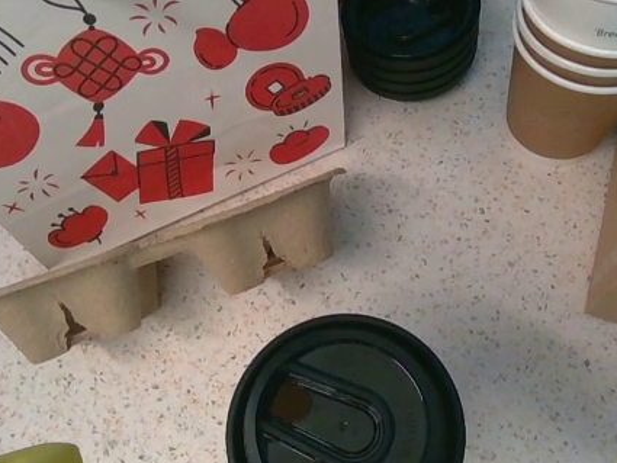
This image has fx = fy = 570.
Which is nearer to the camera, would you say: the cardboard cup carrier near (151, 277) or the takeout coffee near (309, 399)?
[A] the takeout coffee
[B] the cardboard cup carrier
A
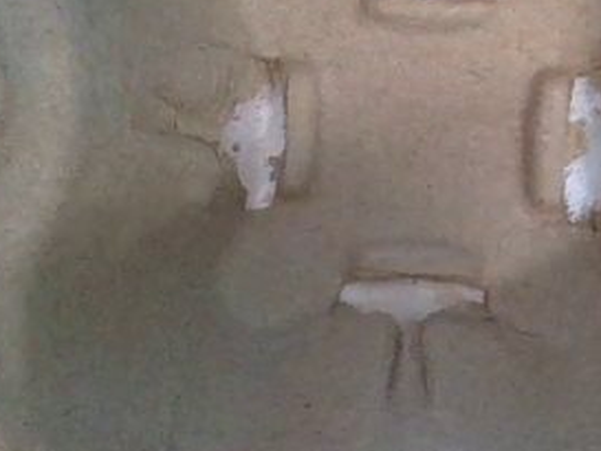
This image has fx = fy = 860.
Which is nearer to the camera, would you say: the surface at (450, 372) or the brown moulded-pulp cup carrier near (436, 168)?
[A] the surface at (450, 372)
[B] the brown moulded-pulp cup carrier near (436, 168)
A
